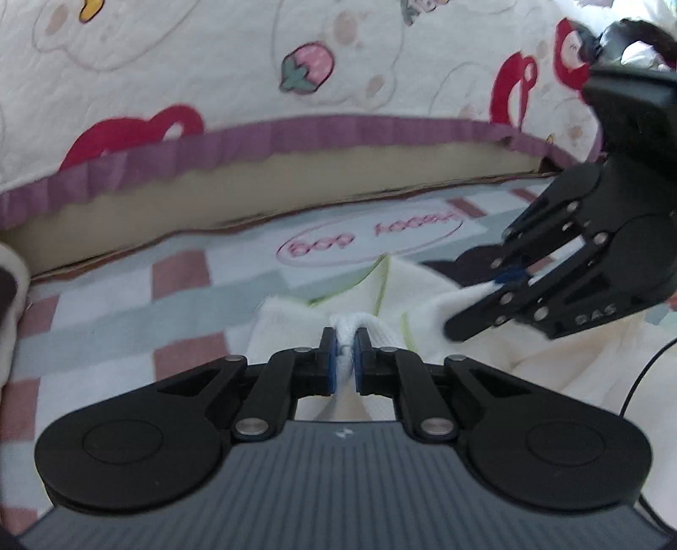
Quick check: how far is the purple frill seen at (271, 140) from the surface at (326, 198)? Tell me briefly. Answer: approx 124 millimeters
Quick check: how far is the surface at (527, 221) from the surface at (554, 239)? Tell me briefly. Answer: approx 27 millimeters
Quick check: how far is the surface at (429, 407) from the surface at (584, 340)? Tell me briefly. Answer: approx 197 millimeters
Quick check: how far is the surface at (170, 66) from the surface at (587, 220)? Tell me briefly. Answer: approx 404 millimeters
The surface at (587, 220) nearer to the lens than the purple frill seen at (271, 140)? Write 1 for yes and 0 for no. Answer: 1
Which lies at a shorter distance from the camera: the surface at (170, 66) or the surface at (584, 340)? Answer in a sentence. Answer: The closer one is the surface at (584, 340).
